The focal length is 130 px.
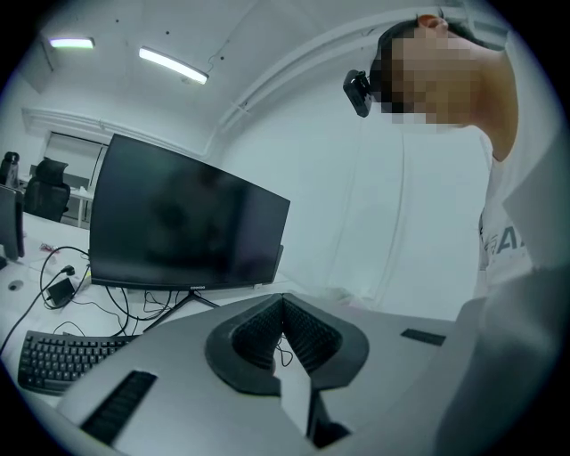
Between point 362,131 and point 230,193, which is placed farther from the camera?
point 362,131

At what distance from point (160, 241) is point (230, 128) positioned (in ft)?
11.160

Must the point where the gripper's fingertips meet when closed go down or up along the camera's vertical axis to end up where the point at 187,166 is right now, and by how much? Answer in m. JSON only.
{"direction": "up", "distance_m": 0.213}

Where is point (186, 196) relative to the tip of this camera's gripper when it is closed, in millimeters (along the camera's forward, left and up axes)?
(193, 262, 137)

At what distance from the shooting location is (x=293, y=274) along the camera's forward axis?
977mm

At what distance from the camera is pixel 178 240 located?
1.003 ft

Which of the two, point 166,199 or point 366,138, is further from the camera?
point 366,138

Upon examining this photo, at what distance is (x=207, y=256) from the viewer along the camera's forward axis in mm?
370

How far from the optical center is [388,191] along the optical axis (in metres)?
0.608

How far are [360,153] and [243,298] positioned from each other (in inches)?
42.49

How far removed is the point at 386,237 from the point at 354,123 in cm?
85.7

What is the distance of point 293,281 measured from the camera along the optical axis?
89.7 centimetres

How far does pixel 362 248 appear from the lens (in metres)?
0.671

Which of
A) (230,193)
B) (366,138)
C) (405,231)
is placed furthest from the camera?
(366,138)

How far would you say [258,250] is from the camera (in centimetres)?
50.3

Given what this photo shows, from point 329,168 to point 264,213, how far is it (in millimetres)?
689

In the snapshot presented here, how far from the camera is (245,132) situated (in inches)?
90.07

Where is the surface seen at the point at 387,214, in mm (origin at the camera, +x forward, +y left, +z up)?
(602, -548, 74)

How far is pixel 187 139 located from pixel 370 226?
3.545 m

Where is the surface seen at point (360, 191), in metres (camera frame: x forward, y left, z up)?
(0.725, -0.457, 0.223)

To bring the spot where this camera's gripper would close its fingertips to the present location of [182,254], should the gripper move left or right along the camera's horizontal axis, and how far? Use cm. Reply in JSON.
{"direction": "left", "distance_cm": 28.8}

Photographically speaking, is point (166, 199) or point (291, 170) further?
point (291, 170)

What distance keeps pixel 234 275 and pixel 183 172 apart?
1.189 feet

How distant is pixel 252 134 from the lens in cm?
199.7

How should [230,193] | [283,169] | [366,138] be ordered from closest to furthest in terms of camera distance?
[230,193] → [366,138] → [283,169]

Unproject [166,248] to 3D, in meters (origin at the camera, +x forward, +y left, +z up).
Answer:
(0.286, 0.306, -0.054)

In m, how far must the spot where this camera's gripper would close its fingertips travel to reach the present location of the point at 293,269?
0.915
